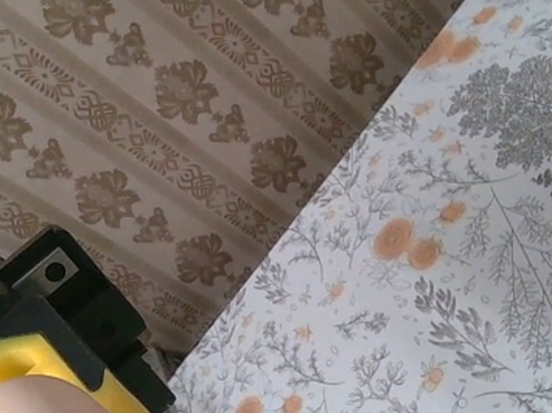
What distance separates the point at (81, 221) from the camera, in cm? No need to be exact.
64 cm.
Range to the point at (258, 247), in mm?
733 mm.
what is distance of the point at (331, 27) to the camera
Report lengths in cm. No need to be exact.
68 cm.
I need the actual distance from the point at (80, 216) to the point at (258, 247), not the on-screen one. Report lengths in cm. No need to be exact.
21 cm.
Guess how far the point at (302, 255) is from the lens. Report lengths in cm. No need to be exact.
60 cm.
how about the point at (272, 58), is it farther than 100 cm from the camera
Nope.
